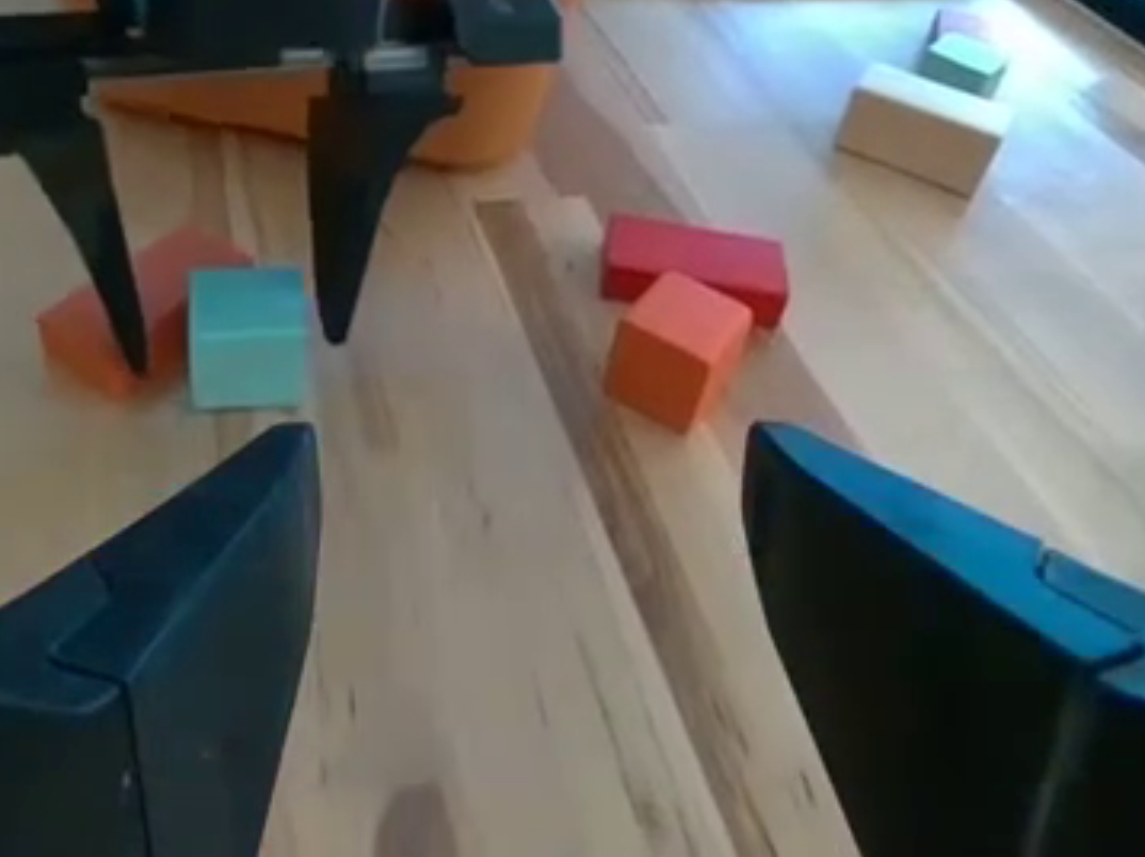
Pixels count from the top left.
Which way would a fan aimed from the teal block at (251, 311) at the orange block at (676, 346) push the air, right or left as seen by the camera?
right
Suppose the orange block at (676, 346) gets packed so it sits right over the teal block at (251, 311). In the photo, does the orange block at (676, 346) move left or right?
left
